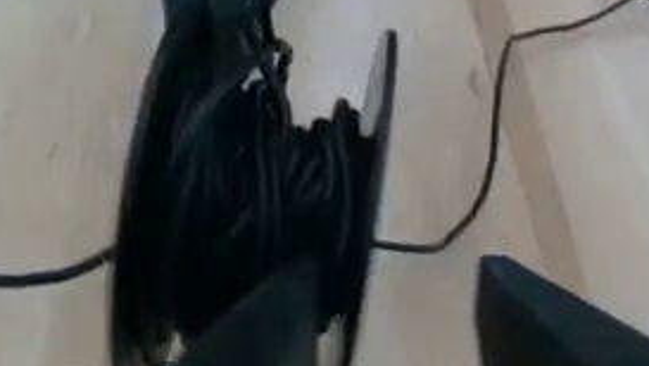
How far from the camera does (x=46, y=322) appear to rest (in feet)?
0.611

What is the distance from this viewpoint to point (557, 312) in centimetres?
8.6

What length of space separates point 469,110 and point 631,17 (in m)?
0.103

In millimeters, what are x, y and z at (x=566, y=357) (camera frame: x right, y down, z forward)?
(25, 18, 80)

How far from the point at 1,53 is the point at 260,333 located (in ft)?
0.673

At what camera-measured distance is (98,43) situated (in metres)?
0.258

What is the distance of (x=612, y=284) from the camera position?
0.217 meters

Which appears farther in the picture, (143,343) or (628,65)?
(628,65)

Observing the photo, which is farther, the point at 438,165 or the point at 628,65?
the point at 628,65

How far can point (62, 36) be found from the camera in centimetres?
25.8

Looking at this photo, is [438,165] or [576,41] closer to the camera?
[438,165]

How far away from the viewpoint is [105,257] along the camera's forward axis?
0.201 meters

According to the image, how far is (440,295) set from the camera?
207 mm

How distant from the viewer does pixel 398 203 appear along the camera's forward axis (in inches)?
8.94

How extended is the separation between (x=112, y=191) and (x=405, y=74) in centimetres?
11.0

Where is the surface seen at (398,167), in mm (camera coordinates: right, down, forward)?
(23, -5, 237)

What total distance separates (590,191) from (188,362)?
195 mm

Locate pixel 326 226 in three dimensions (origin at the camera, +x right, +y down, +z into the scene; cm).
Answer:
(0.0, 0.7, 12.4)

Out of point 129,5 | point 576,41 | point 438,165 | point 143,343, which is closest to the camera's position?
point 143,343

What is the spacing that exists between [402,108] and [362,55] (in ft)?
0.094

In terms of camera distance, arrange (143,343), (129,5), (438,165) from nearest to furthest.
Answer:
(143,343) → (438,165) → (129,5)

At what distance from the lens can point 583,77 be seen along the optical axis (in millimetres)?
281

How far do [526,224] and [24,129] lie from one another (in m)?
0.152
